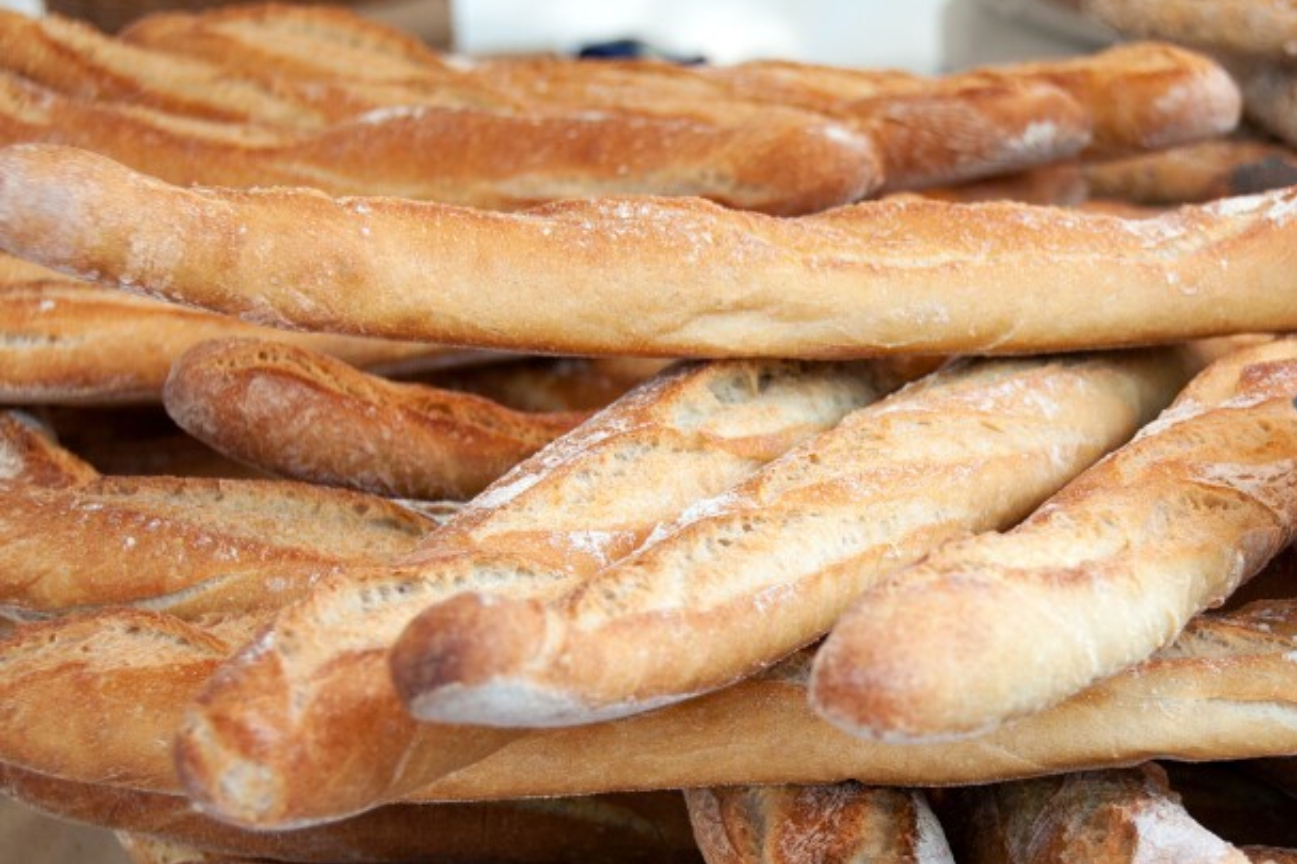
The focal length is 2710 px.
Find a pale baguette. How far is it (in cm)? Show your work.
Location: (781, 545)
Endpoints: (423, 717), (1178, 365)
Size in pixels = √((1178 - 423)² + (717 - 365)²) = 833 px
Real size ≈ 30.7 cm
Distance = focal length · real size / size in pixels = 2710 · 30.7 / 833 = 99.9 cm
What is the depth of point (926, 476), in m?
1.060
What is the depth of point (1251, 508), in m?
1.049
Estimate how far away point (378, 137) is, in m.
1.362
